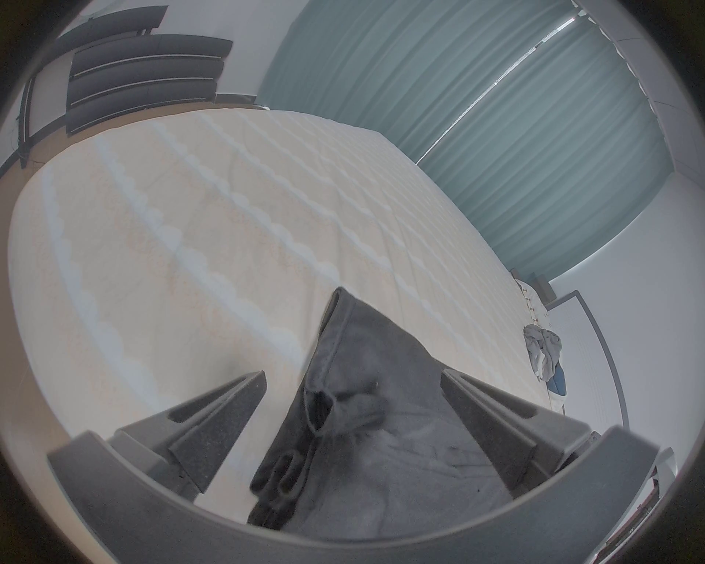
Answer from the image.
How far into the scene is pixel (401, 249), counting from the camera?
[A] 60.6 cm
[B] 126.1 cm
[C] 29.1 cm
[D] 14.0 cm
C

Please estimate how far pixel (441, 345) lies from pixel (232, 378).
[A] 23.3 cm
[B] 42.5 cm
A

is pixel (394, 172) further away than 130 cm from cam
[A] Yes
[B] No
B

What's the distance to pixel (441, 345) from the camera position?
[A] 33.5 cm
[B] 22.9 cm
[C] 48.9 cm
B

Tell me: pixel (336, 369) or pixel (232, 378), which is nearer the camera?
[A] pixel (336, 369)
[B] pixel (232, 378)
B

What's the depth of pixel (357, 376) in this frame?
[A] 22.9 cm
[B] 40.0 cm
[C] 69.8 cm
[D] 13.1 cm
D

